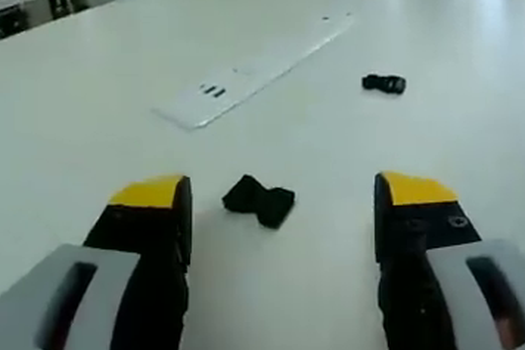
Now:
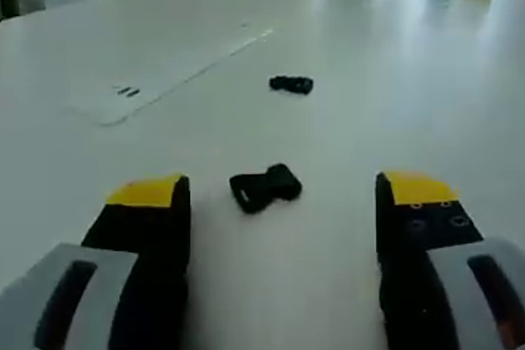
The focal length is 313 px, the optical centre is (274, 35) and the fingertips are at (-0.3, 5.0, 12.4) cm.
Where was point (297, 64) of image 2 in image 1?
[384, 60]
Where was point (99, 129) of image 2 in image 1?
[185, 132]
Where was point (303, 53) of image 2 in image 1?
[388, 48]
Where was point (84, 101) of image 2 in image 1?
[167, 102]
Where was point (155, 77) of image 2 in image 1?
[240, 75]
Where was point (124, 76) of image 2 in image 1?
[207, 74]
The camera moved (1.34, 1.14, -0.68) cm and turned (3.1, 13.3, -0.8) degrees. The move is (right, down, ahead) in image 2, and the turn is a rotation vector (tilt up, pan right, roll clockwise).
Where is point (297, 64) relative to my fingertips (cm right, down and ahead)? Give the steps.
Same point in image 1: (384, 60)
Lens distortion: too large to triangulate
Depth by eye: about 28.9 cm
Right of the camera = (x - centre x) * depth / focal length = (297 - 274) * 28.9 / 313 = 2.1 cm
Down from the camera = (y - centre y) * depth / focal length = (64 - 35) * 28.9 / 313 = 2.7 cm
Offset = (right, down, depth) - fingertips = (2.1, 2.7, 28.9) - (-0.3, 5.0, 12.4) = (2.4, -2.3, 16.5) cm
If I closed now, would that point be between the fingertips? no
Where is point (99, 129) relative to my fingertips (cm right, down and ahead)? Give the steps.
Same point in image 1: (185, 132)
Lens distortion: too large to triangulate
Depth by eye: about 17.3 cm
Right of the camera: about -11.3 cm
Down from the camera: about 6.1 cm
Offset = (right, down, depth) - fingertips = (-11.3, 6.1, 17.3) - (-0.3, 5.0, 12.4) = (-11.0, 1.1, 4.9) cm
If I closed now, would that point be between the fingertips? no
